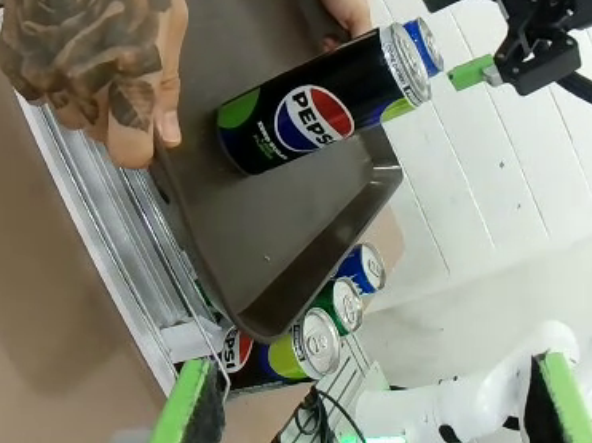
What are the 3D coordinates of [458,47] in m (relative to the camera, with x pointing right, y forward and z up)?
(0.512, 1.708, 0.543)

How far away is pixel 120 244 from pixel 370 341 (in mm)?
1788

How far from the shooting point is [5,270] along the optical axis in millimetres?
386

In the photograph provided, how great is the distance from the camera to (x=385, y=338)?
83.61 inches

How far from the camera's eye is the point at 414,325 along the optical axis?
205.5 centimetres

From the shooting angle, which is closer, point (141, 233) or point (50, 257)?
point (50, 257)

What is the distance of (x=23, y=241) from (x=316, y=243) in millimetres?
240

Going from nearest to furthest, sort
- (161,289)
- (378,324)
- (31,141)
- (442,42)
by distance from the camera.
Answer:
(31,141) < (161,289) < (442,42) < (378,324)

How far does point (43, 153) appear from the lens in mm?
444

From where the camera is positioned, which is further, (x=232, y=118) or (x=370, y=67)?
(x=232, y=118)

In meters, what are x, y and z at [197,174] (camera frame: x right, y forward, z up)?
(-0.066, 0.379, 0.031)

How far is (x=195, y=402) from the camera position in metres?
0.124

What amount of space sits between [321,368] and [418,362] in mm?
1766

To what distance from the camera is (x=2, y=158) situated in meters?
0.411

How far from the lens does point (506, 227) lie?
1.803 metres

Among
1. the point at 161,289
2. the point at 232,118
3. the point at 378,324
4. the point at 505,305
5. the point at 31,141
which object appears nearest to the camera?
the point at 232,118

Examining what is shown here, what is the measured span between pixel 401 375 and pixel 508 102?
3.550 feet

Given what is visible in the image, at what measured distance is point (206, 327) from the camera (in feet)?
1.564

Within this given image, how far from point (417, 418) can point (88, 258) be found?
0.653m

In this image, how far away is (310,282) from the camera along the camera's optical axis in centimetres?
44.1

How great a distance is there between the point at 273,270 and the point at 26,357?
0.637 feet

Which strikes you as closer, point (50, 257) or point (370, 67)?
point (370, 67)

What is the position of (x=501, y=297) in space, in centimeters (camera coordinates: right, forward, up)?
(69.8, 187.3, -26.2)
